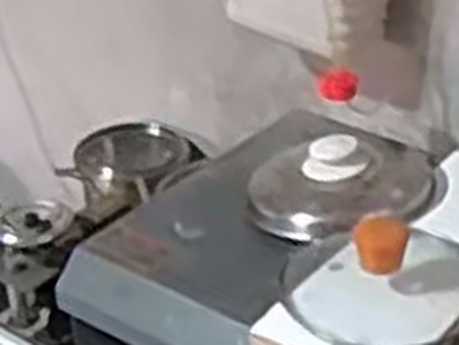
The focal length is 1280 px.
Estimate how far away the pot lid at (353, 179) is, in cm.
113.5
